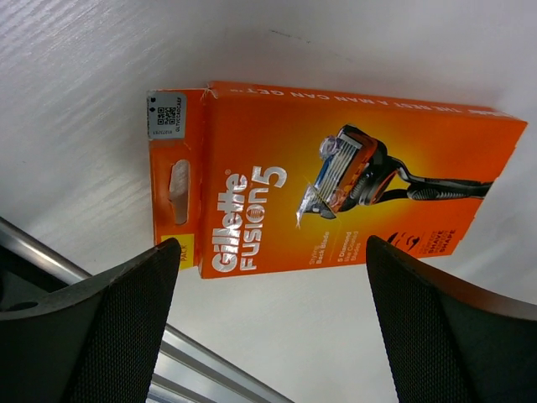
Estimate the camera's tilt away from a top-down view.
Approximately 37°
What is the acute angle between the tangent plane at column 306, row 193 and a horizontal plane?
Approximately 0°
